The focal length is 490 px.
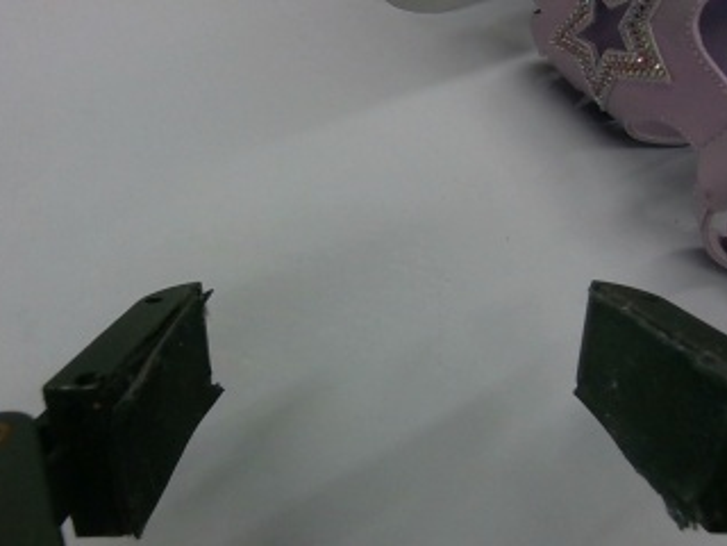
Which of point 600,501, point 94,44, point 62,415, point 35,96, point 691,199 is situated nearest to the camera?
point 62,415

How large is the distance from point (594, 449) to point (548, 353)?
0.03 meters

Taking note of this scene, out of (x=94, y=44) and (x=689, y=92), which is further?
(x=94, y=44)

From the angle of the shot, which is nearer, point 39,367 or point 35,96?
point 39,367

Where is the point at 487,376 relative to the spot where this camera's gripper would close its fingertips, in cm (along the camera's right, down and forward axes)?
(2.5, 2.0, 1.8)

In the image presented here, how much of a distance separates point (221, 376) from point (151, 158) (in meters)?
0.09

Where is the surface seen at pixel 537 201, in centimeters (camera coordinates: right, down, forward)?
(5.9, -2.4, 16.8)

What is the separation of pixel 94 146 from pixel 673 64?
0.19 meters

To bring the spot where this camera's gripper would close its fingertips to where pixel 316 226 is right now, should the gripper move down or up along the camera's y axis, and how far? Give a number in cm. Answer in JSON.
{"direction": "up", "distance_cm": 2.3}

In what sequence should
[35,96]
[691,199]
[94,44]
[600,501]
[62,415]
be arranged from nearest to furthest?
1. [62,415]
2. [600,501]
3. [691,199]
4. [35,96]
5. [94,44]

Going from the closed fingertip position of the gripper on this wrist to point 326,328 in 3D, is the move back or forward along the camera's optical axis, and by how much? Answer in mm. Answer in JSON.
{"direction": "forward", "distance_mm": 24}

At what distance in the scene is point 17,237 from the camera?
0.15m

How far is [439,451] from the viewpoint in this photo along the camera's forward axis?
4.72 inches

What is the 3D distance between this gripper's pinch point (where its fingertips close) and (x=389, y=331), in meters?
0.03

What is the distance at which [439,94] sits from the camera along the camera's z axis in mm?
200

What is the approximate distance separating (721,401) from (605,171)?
5.22 inches

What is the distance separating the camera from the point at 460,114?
0.19m

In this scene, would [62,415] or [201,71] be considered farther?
[201,71]

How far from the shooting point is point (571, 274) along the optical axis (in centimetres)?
15.2

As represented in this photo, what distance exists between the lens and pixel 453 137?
18.6 cm

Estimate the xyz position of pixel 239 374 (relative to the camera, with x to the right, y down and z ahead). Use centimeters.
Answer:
(-3.3, 2.7, 12.9)

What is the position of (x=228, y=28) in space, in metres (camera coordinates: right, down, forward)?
(-0.062, -0.112, 0.224)

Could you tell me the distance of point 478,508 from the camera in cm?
11.3

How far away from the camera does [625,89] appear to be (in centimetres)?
16.0

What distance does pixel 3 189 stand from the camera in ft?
0.54

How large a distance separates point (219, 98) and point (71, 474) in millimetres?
165

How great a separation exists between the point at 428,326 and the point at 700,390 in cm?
7.8
